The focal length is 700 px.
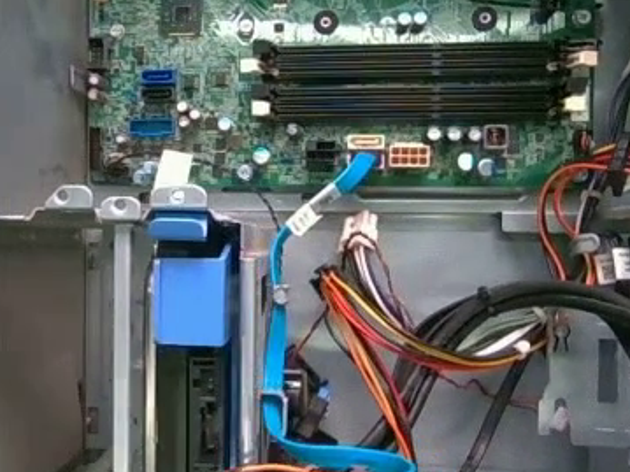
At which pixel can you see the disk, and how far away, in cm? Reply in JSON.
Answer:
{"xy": [192, 290], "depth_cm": 20.8}

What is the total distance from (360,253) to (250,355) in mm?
135

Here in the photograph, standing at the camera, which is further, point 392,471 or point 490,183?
point 490,183

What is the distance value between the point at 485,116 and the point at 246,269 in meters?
0.177

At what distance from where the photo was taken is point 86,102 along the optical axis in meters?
0.354

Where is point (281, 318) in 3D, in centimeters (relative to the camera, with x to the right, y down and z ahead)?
(-1.4, 3.4, 29.1)

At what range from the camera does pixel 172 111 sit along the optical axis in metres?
0.352

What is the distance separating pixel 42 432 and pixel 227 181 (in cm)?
15.0

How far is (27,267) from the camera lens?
11.20 inches

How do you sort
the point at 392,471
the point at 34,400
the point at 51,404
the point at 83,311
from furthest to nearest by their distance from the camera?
the point at 83,311 > the point at 51,404 > the point at 34,400 > the point at 392,471

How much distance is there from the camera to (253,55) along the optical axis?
343 mm

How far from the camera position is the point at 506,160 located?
0.351m

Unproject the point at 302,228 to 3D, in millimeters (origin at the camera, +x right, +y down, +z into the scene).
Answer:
(-6, -3, 301)

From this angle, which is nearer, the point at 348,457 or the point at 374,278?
the point at 348,457

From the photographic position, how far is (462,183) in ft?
1.156

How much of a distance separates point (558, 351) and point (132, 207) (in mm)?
195

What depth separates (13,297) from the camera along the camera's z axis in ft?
0.886

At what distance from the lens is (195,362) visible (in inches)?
8.35
